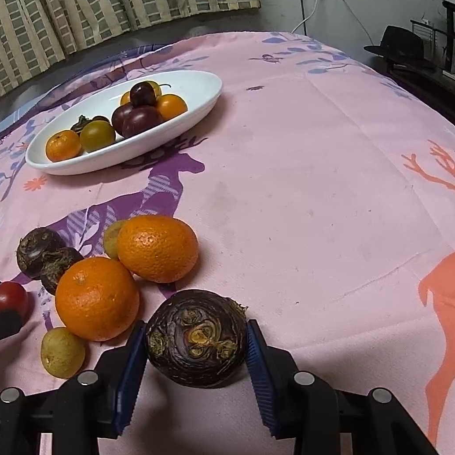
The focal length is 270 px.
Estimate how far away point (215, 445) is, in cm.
9.6
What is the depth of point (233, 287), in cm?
14.4
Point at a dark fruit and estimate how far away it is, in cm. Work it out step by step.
Location: (196, 333)
Edge pixels: (145, 338), (246, 338)
Span in pixels = 246 - 145 = 101 px
Actual span ≈ 4.1 cm
Distance = focal length · actual span / span in pixels = 270 · 4.1 / 101 = 11.0 cm
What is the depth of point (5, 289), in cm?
15.2
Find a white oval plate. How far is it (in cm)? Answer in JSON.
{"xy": [199, 87], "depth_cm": 30.5}
